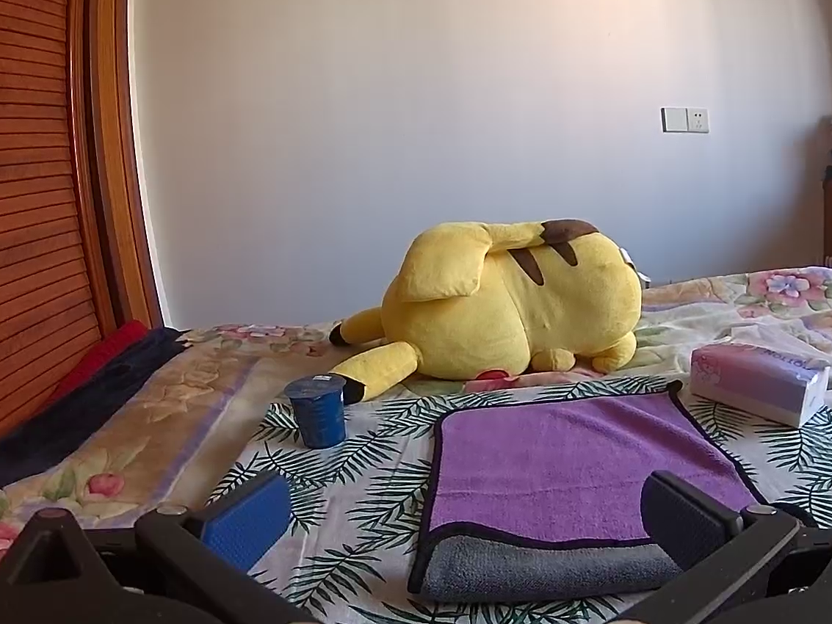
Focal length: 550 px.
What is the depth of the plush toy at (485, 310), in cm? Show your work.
True size ≈ 21.5 cm
Opposite edges: (475, 223), (492, 371)
Apparent size = √((492 − 475)² + (371 − 223)²) = 149 px
Depth = focal length × true size / apparent size = 550 × 21.5 / 149 = 79.4 cm
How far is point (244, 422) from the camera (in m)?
0.668
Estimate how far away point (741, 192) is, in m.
1.701
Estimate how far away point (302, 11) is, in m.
1.505
